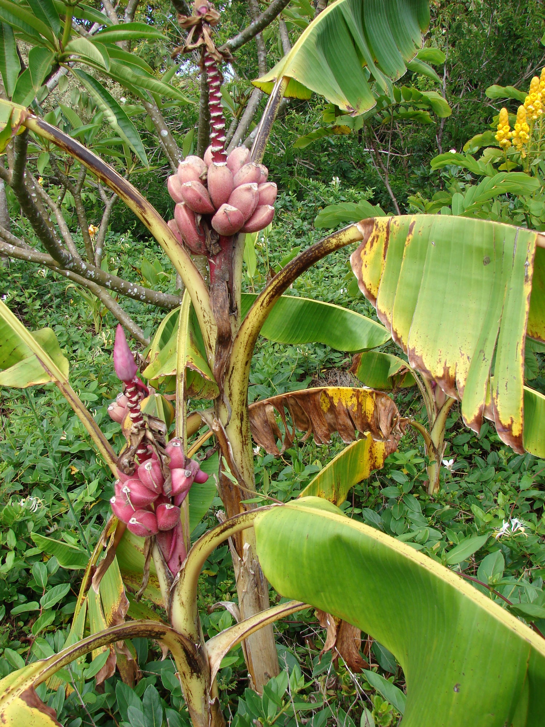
depth separation the red stem of banana fruit at x=216, y=109 to the bare branch at x=33, y=206 = 30.2 cm
depth order the pink banana fruit bunch at x=157, y=497 vs the green banana leaf at x=318, y=323 - farther = the green banana leaf
the spot at pixel x=424, y=348 z-depth = 55.6 cm
the pink banana fruit at x=189, y=229 range from camera = 64.0 cm
Euclidean distance the green banana leaf at x=318, y=323 to the red stem of banana fruit at x=216, y=109 = 45.5 cm
the spot at pixel x=453, y=370 depth (from camera) = 54.3 cm
